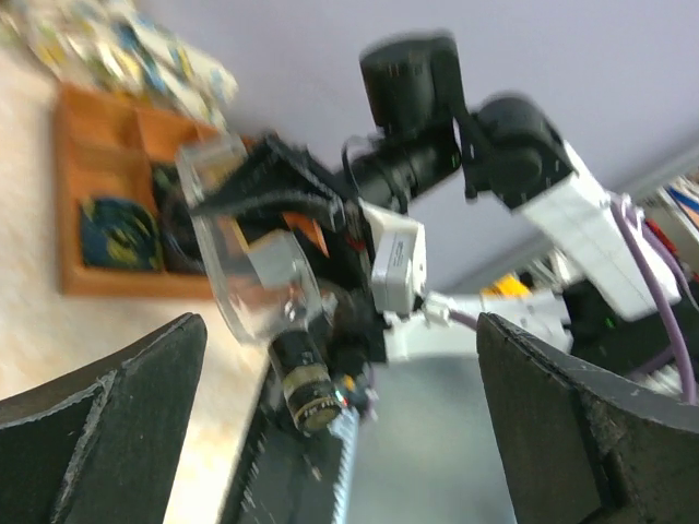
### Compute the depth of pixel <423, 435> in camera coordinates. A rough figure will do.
71 cm

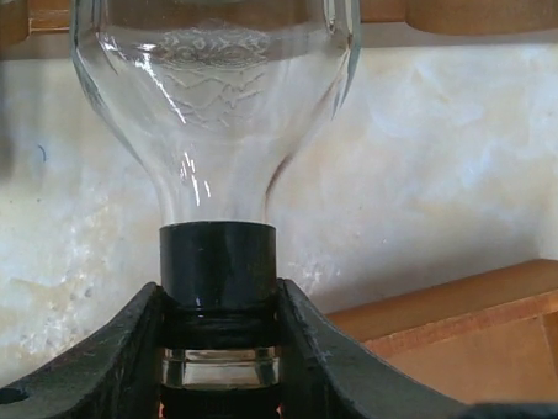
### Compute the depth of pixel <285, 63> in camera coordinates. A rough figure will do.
13 cm

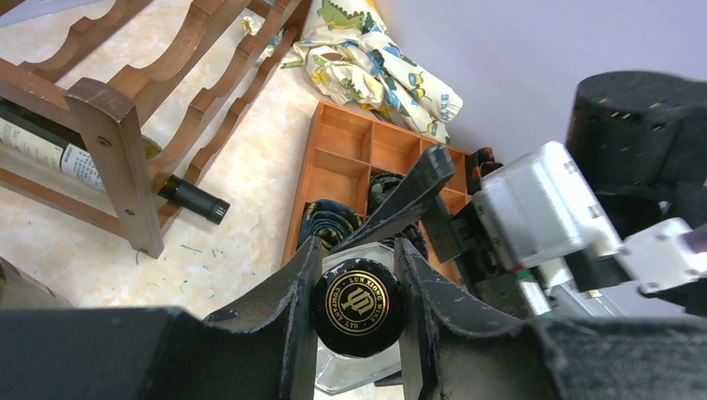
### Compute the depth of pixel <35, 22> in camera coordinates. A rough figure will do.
46 cm

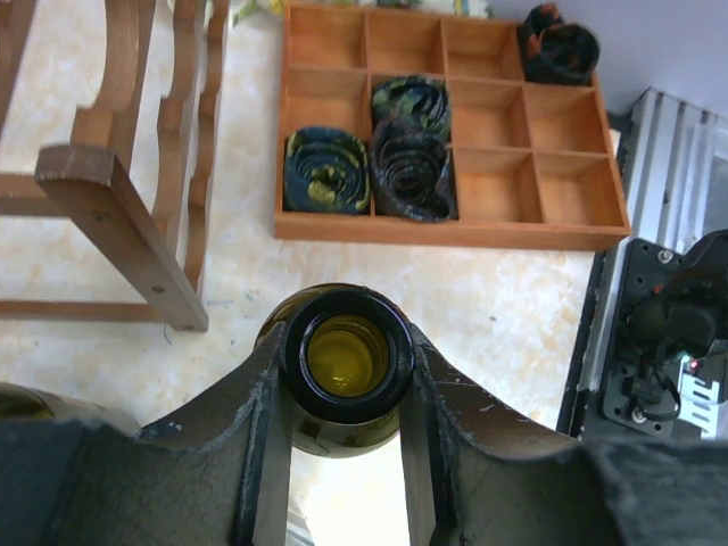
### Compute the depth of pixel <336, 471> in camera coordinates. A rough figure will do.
42 cm

